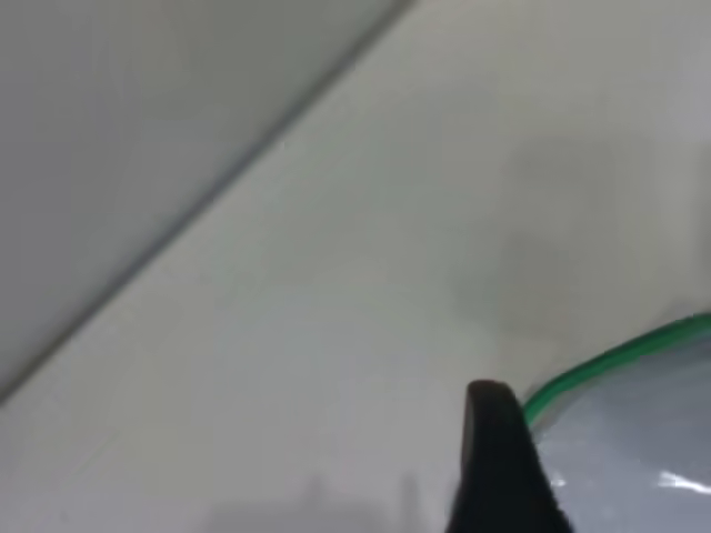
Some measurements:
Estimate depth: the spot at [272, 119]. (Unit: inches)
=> 16.3in
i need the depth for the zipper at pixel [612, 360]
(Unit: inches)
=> 15.5in
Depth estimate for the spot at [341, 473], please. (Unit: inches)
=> 14.5in
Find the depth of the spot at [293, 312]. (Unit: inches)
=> 15.6in
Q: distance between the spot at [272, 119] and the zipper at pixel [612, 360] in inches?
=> 9.7in
